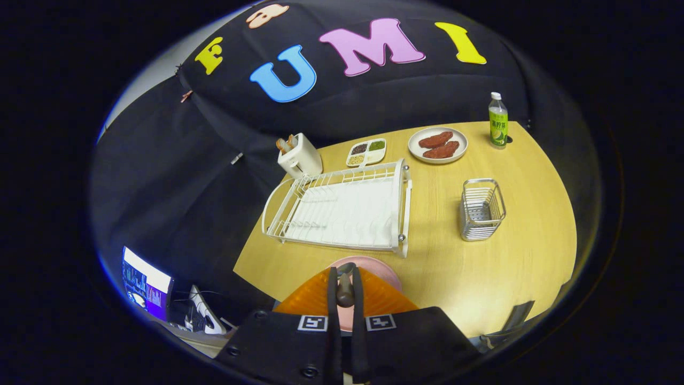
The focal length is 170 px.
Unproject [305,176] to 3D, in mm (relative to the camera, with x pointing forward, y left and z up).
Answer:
(653, 156, 100)

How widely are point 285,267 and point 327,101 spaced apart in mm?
768

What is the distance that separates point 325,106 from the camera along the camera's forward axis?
2.262 feet

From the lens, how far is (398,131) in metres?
0.679

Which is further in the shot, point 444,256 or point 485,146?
point 485,146

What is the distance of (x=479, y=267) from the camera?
0.238 meters

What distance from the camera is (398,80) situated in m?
0.523

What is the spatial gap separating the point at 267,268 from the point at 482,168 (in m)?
0.737

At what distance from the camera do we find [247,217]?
0.920m

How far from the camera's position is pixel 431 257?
12.09 inches

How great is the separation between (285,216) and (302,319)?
58.3cm

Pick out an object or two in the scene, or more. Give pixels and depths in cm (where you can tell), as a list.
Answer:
- metal wire basket (482, 209)
- spoon (346, 289)
- pink plate (383, 270): 31.6 cm
- white toaster (299, 155): 59.3 cm
- green bottle (498, 122)
- lit screen (145, 283)

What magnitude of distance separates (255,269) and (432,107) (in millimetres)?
1006

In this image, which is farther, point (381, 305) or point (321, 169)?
point (321, 169)

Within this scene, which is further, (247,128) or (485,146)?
(247,128)

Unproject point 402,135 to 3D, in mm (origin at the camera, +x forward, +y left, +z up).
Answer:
(643, -226, 297)

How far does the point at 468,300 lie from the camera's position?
0.203 meters

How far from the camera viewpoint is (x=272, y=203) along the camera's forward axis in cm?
73.6
